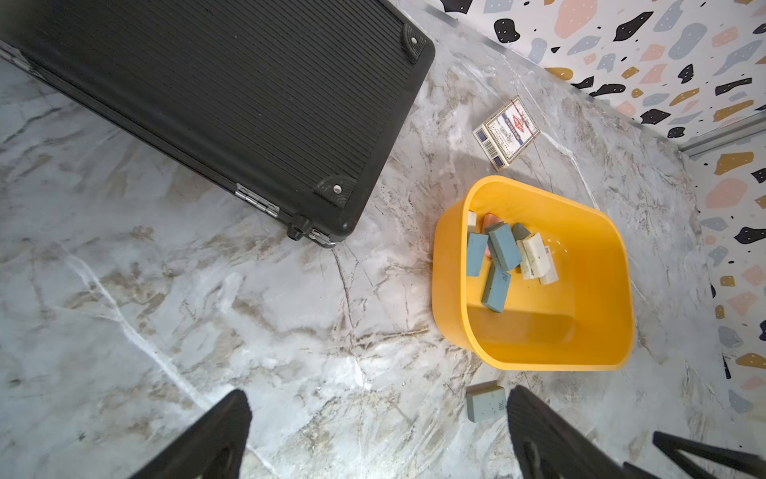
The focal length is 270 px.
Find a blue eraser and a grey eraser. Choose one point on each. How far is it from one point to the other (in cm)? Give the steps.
Blue eraser: pixel (477, 240), depth ≈ 28.0 cm
Grey eraser: pixel (485, 401), depth ≈ 27.7 cm
Difference in the image plane ≈ 15.5 cm
Depth difference = 28.0 - 27.7 = 0.3 cm
Straight-line distance = √(difference in the image plane² + depth difference²) = √(15.5² + 0.3²) = 15.5 cm
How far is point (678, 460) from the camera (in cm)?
24.6
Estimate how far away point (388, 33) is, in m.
0.23
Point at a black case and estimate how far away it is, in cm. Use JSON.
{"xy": [272, 92], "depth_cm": 18.8}
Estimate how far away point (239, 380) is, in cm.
20.5
